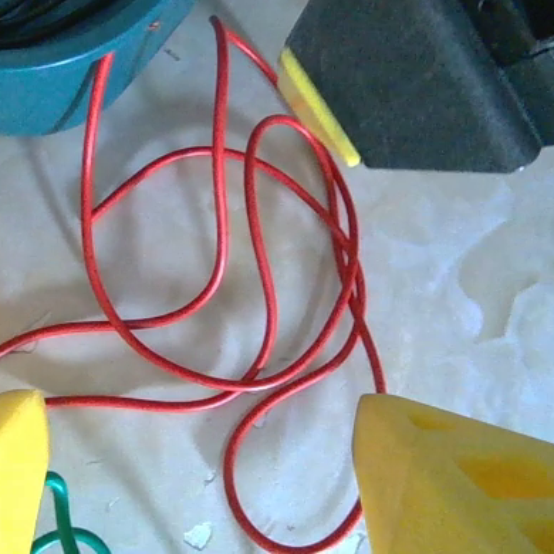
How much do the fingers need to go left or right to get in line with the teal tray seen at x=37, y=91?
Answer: left by 42 mm
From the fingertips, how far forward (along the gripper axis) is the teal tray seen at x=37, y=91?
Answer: 74 mm
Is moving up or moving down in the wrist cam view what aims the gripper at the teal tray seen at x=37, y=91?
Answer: up
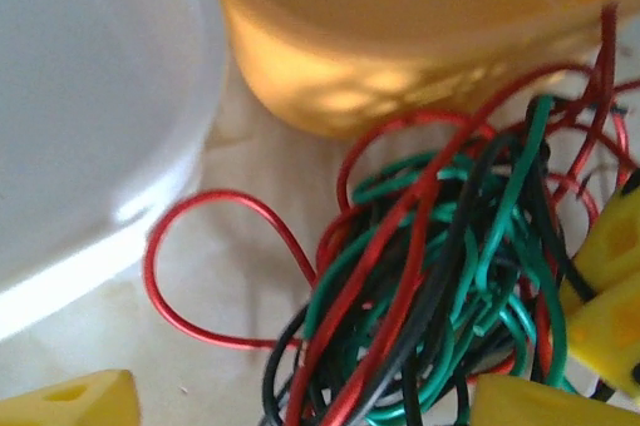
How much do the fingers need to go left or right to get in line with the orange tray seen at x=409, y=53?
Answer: right by 24 mm
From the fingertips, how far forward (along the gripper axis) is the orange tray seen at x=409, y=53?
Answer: 49 mm
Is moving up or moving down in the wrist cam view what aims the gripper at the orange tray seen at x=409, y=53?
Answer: up
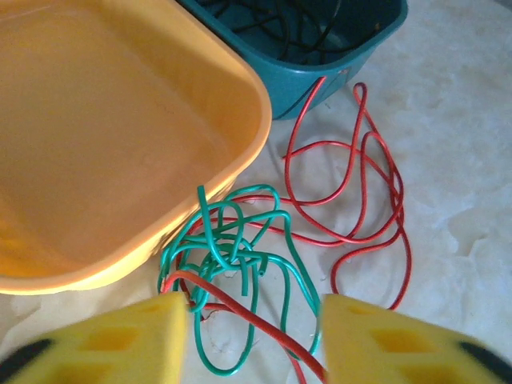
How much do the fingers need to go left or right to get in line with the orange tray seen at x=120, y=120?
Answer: left by 94 mm
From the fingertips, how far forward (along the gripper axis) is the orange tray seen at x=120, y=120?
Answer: 152 mm
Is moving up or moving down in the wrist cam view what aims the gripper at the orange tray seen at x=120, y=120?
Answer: up
